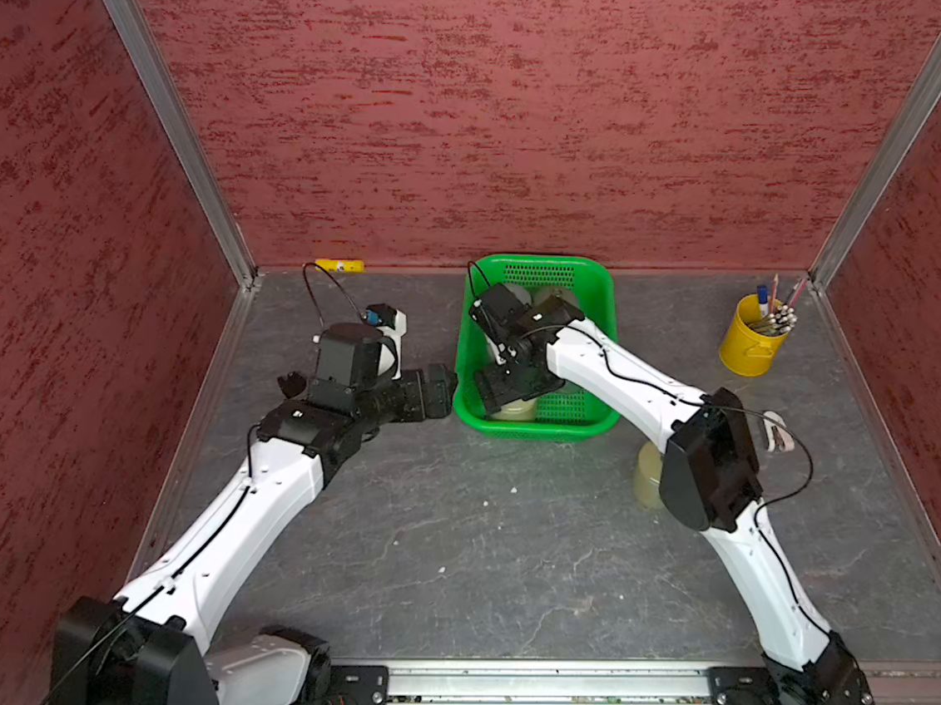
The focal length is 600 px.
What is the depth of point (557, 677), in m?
0.779
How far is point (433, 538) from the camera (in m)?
0.891
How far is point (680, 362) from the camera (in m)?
1.108
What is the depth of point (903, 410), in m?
1.029
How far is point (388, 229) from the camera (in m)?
1.187
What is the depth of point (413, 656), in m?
0.792
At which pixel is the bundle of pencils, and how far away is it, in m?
(775, 317), 0.941 m
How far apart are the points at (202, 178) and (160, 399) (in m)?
0.390
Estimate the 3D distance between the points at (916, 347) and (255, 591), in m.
1.093
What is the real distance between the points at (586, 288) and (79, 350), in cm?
78.0
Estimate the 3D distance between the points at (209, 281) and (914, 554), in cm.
126.2
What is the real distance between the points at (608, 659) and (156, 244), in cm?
91.4
